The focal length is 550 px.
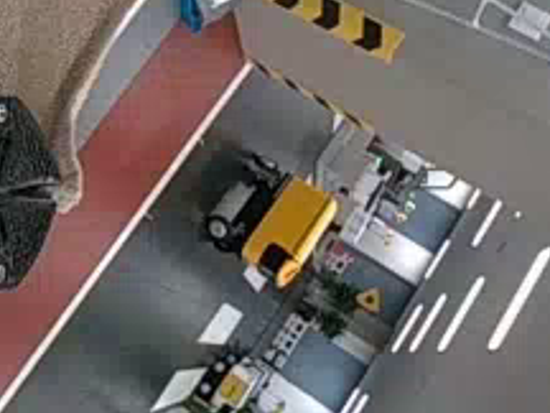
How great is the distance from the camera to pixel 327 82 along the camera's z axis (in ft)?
8.730

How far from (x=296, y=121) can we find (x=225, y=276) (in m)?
1.919

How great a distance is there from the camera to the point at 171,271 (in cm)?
412.1

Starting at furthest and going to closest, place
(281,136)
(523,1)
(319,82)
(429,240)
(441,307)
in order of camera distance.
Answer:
(429,240)
(441,307)
(281,136)
(319,82)
(523,1)

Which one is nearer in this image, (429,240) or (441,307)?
(441,307)

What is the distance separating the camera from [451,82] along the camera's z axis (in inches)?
81.47

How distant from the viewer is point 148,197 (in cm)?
301.2

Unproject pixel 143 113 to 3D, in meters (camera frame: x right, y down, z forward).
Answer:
(-0.597, -0.422, 2.466)

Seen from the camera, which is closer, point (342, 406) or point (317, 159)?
point (317, 159)

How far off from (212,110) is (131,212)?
740 mm

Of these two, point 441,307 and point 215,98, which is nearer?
point 215,98

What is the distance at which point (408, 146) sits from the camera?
9.036ft

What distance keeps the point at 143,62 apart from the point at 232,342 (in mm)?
7357

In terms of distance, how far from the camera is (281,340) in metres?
14.770

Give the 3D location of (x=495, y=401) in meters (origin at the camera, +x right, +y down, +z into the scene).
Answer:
(1.942, 1.726, 5.068)

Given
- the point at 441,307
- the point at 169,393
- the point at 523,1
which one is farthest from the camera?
the point at 441,307

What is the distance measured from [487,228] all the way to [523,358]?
5473 millimetres

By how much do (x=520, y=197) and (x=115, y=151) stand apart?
1.830 metres

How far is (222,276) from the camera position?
574.4cm

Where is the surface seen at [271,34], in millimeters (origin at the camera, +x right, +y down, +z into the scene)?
(-21, -803, 2562)

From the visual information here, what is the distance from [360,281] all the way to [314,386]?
9.960 feet

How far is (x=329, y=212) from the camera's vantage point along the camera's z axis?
407.7 cm

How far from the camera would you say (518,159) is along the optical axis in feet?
7.457
